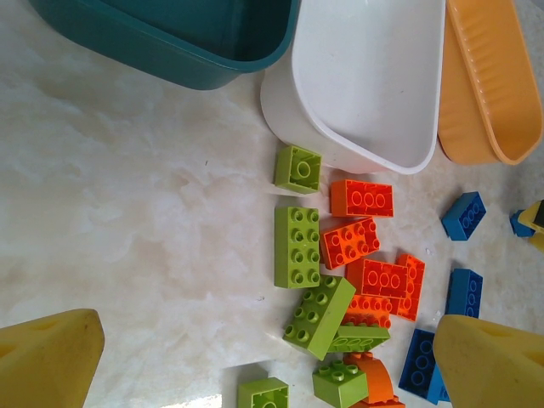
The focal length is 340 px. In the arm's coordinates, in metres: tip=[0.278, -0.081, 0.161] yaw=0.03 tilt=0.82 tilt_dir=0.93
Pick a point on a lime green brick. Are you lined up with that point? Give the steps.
Lime green brick: at (269, 393)
Where the gripper would land, going straight down: (141, 288)
Offset right in the picture ≈ 0.090 m
Offset up in the picture ≈ -0.076 m
Picture right, in the arm's axes = (cos(yaw), sin(yaw)) = (cos(0.03), sin(0.03)) = (1.000, 0.030)
Picture up, in the arm's axes = (-sin(yaw), cos(yaw)) = (-0.030, 1.000)
Move = offset right × picture right + offset up × picture up = 0.090 × (1.000, 0.030) + (-0.076) × (-0.030, 1.000) = (0.092, -0.073) m
Goal = tip + move = (0.278, -0.081) + (0.092, -0.073) = (0.370, -0.154) m
Distance to move = √(0.092² + (-0.073)²) = 0.117 m
Lined up (within 0.02 m)? 0.117 ≥ 0.02, so no
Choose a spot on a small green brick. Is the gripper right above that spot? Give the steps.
Small green brick: at (341, 384)
Where the gripper would land, going straight down: (141, 288)
Offset right in the picture ≈ 0.148 m
Offset up in the picture ≈ -0.077 m
Picture right, in the arm's axes = (cos(yaw), sin(yaw)) = (cos(0.03), sin(0.03)) = (1.000, 0.030)
Picture up, in the arm's axes = (-sin(yaw), cos(yaw)) = (-0.030, 1.000)
Move = offset right × picture right + offset up × picture up = 0.148 × (1.000, 0.030) + (-0.077) × (-0.030, 1.000) = (0.150, -0.073) m
Goal = tip + move = (0.278, -0.081) + (0.150, -0.073) = (0.428, -0.154) m
Distance to move = √(0.150² + (-0.073)²) = 0.167 m
Lined up (within 0.02 m)? 0.167 ≥ 0.02, so no
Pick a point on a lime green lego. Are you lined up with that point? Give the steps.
Lime green lego: at (310, 331)
Where the gripper would land, going straight down: (141, 288)
Offset right in the picture ≈ 0.119 m
Offset up in the picture ≈ -0.035 m
Picture right, in the arm's axes = (cos(yaw), sin(yaw)) = (cos(0.03), sin(0.03)) = (1.000, 0.030)
Picture up, in the arm's axes = (-sin(yaw), cos(yaw)) = (-0.030, 1.000)
Move = offset right × picture right + offset up × picture up = 0.119 × (1.000, 0.030) + (-0.035) × (-0.030, 1.000) = (0.120, -0.031) m
Goal = tip + move = (0.278, -0.081) + (0.120, -0.031) = (0.398, -0.112) m
Distance to move = √(0.120² + (-0.031)²) = 0.124 m
Lined up (within 0.02 m)? 0.124 ≥ 0.02, so no
